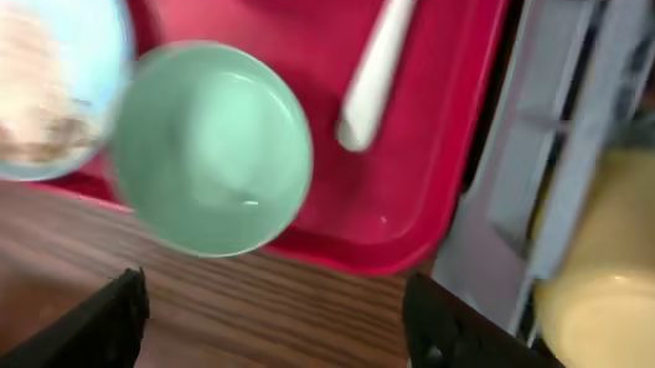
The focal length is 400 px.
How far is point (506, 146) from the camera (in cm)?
18.9
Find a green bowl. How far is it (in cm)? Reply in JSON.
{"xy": [210, 145], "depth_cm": 26.7}
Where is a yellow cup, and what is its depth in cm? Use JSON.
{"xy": [613, 281], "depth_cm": 12.9}
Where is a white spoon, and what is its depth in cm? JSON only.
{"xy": [390, 27], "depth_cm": 22.8}
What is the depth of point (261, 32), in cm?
25.4
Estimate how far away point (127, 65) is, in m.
0.268
